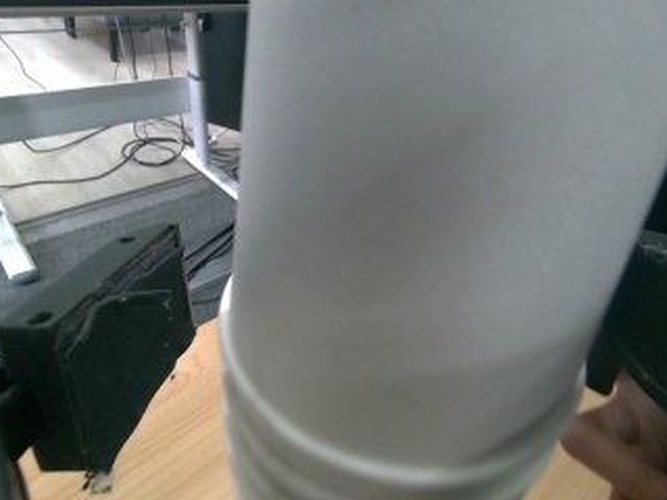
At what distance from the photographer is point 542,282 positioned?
0.07 m

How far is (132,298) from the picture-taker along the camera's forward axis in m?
0.07

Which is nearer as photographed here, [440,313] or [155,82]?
[440,313]

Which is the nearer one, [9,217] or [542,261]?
[542,261]

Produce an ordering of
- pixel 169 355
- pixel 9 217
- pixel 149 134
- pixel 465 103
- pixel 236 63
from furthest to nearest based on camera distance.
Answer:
pixel 149 134 > pixel 236 63 > pixel 9 217 > pixel 169 355 > pixel 465 103

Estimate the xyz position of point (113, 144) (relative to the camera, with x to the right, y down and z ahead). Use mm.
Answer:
(-953, -459, 2038)

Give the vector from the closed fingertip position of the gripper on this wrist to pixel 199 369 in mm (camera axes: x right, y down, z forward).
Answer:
(-134, 114, 315)

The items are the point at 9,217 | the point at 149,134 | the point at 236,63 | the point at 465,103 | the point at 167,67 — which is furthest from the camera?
the point at 167,67

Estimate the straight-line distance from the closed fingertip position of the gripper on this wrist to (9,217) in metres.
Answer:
1.76

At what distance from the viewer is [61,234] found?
153.4cm

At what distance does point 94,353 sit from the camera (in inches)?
2.60

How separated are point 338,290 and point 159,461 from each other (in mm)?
347

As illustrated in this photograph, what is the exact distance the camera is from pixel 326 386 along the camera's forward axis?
0.08m

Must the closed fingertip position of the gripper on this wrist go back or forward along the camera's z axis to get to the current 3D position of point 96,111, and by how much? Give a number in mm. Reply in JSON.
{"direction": "forward", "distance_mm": 1480}

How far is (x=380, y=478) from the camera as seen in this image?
84 mm

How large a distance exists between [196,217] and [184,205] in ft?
0.32

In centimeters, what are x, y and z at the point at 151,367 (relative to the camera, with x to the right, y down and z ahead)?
(-3.2, 2.1, 8.2)

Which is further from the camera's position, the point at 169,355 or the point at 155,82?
the point at 155,82

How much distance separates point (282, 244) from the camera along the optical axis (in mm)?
74

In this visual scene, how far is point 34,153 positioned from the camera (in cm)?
190.3

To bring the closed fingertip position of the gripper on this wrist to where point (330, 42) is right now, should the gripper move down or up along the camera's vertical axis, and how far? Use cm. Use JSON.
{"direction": "up", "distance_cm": 2.2}

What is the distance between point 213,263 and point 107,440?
145.6 cm

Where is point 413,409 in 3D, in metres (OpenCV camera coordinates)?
(0.014, 0.028, 0.077)

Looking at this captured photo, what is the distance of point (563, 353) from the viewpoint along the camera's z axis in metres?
0.08

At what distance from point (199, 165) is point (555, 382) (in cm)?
198.2

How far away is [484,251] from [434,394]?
0.03 meters

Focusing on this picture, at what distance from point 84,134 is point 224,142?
0.59 metres
